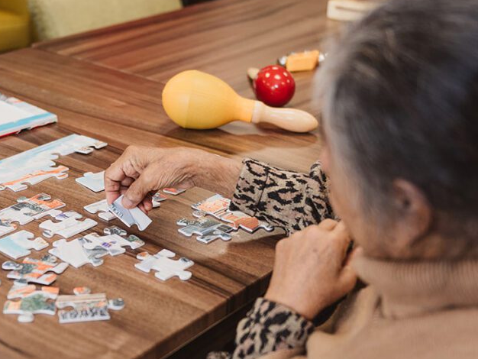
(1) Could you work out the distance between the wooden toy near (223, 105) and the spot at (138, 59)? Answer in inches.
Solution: 13.9
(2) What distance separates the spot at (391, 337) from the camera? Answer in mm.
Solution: 1040
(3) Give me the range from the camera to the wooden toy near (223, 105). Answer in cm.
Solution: 153.5
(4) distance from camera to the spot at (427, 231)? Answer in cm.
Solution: 100.6
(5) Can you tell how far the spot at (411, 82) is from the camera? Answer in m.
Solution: 0.952
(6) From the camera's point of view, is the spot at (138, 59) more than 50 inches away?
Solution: Yes
